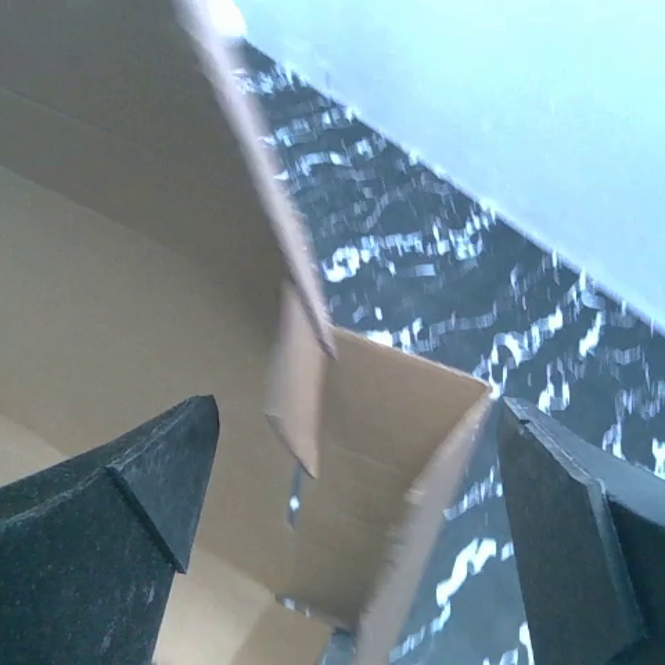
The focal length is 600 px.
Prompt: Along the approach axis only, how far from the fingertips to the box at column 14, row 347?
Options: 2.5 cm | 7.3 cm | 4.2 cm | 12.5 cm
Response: 12.5 cm

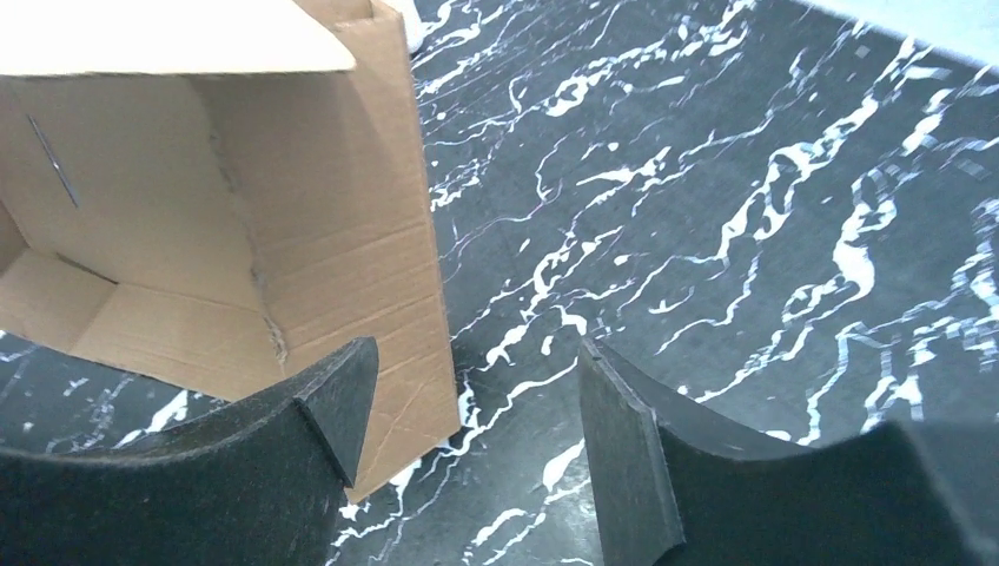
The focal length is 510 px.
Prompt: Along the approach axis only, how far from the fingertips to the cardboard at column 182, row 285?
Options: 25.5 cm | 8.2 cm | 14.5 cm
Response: 14.5 cm

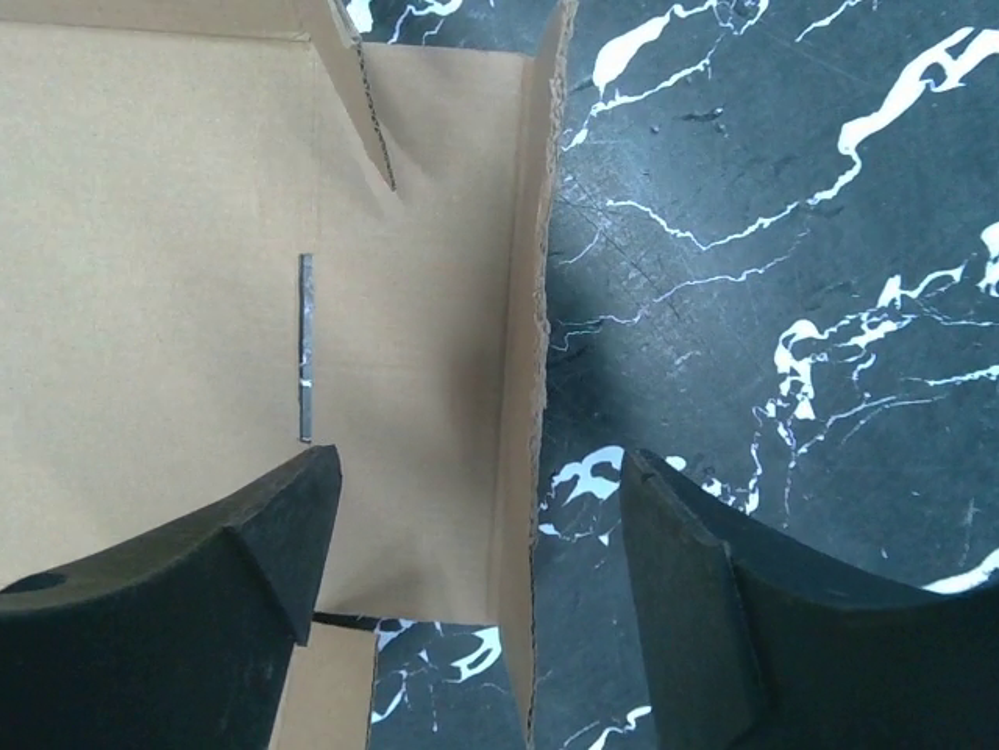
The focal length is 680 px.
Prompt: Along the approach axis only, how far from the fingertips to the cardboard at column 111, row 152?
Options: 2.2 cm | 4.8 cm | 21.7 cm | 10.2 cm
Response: 10.2 cm

